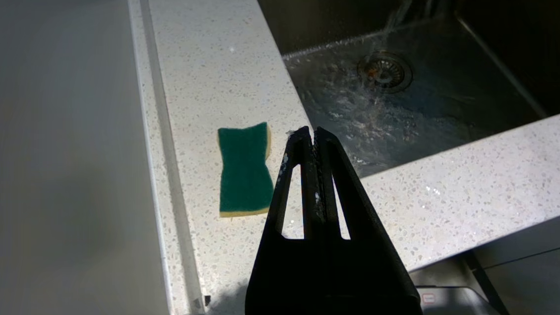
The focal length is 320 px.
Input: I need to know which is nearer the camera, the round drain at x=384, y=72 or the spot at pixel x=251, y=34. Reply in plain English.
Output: The spot at pixel x=251, y=34 is in front.
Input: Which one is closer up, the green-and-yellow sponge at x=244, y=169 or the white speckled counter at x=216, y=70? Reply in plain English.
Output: The nearer one is the green-and-yellow sponge.
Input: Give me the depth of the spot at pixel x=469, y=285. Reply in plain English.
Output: Approximately 100.0 cm.
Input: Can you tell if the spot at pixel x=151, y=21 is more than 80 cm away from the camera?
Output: No
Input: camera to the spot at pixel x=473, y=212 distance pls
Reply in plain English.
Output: 32.0 cm.
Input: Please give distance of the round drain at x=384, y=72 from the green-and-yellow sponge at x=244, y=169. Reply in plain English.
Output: That's roughly 49.2 cm.
